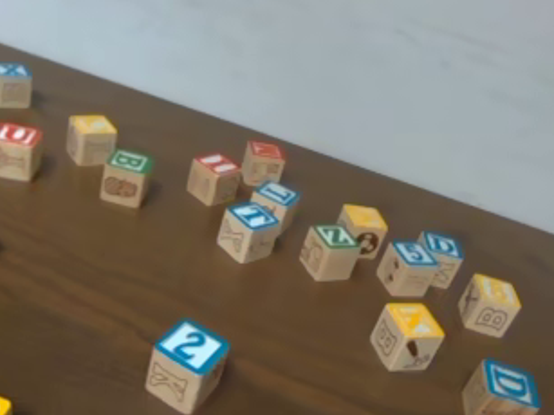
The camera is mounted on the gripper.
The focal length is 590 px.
distance camera the spot at (383, 13)
Reply in plain English. Around 0.55 m.
What is the depth separation between the spot at (385, 289) and the spot at (403, 138), the farther of the two? Reply in plain English. That's about 0.16 m.
Any idea how far the spot at (266, 8) is from the spot at (385, 289)? Reply in plain English. Just about 0.30 m.
